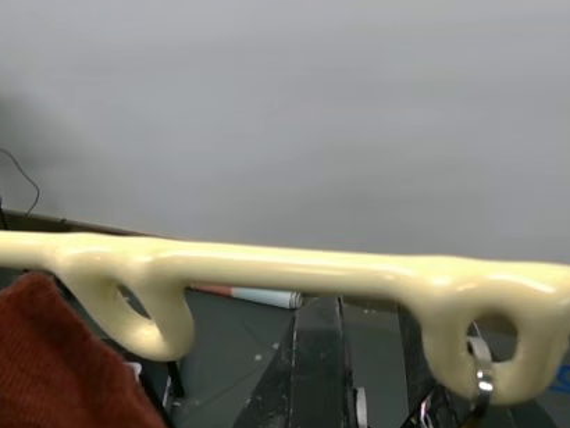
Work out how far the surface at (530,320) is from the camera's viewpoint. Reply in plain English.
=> It's 6.0 centimetres away.
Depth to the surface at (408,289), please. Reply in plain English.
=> It's about 6.3 centimetres away.
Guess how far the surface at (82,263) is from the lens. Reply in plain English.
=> 6.7 centimetres from the camera.
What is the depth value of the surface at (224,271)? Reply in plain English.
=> About 6.9 centimetres from the camera.
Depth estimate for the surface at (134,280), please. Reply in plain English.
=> 6.7 centimetres or so.
